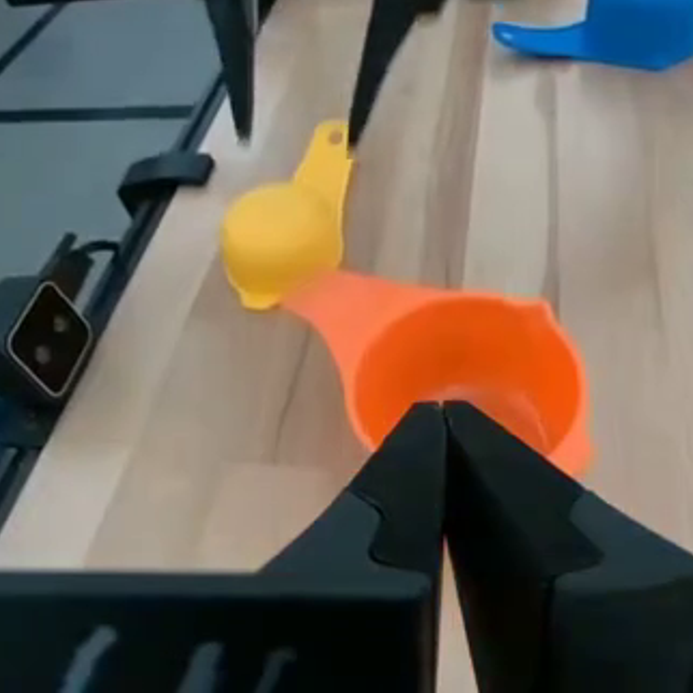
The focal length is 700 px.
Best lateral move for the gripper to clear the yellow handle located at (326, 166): right.
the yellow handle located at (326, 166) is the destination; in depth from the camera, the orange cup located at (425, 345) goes farther
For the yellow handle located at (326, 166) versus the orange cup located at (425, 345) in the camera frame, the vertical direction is up.
